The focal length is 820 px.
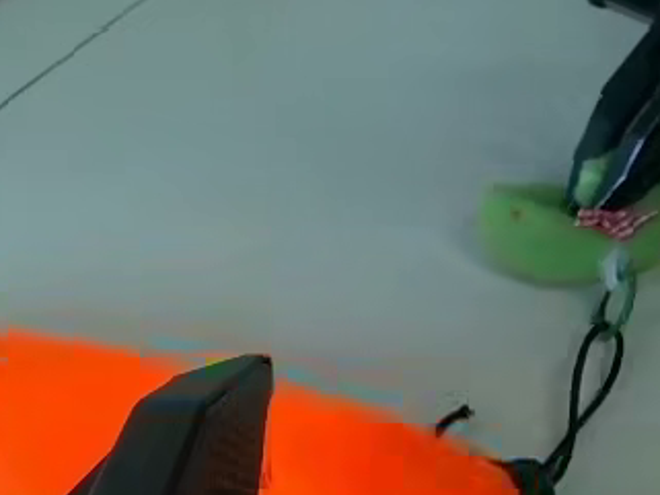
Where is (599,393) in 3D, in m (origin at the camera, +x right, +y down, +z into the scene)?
(0.077, 0.042, 0.226)

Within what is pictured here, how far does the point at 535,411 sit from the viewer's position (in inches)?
8.73

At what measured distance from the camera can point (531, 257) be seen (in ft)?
0.86

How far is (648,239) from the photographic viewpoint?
266 mm

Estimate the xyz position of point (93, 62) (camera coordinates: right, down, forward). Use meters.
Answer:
(-0.104, -0.081, 0.380)

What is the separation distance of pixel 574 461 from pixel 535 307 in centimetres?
5.9

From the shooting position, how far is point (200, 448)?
2.98 inches

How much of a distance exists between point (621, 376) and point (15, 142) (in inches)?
9.57

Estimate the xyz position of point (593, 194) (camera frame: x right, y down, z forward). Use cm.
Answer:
(8.9, -1.8, 27.1)

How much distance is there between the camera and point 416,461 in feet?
0.52

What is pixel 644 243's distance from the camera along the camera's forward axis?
26.5 centimetres

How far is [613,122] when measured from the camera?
0.27 m

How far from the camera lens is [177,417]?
78mm

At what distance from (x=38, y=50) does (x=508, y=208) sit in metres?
0.24

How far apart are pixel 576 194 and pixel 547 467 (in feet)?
0.35

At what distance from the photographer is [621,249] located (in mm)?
261
